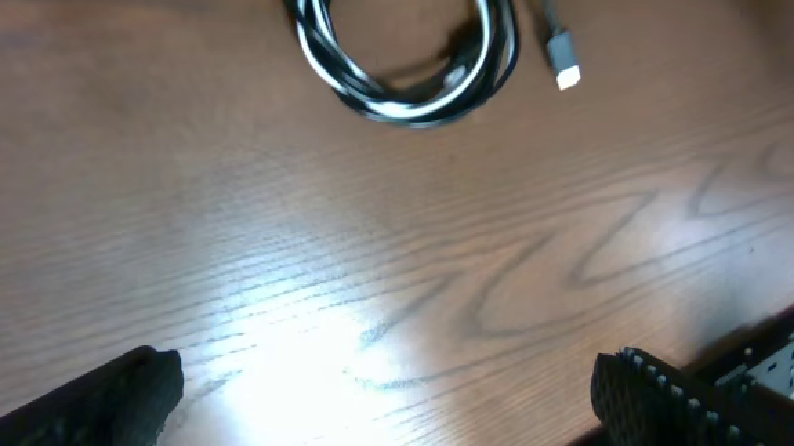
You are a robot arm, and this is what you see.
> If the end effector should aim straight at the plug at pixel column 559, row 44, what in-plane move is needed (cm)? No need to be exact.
Approximately 11 cm right and 5 cm up.
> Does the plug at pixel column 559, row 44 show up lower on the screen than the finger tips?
No.
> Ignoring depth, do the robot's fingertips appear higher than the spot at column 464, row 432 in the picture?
Yes.
